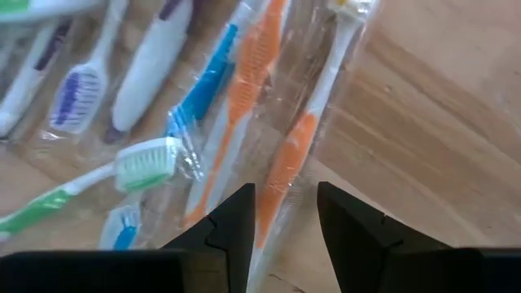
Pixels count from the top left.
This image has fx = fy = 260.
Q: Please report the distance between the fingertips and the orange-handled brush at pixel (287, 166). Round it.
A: 1 centimeter
